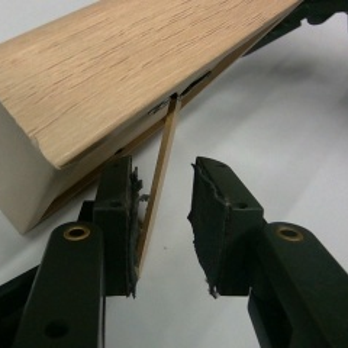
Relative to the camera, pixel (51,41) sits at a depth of 70 millimetres.
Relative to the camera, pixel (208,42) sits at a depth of 89 millimetres.
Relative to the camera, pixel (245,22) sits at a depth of 99 millimetres.
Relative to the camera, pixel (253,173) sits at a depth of 210 millimetres.
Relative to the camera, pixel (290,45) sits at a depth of 303 millimetres.
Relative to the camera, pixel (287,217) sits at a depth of 196 millimetres.
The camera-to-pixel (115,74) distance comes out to 73 millimetres.
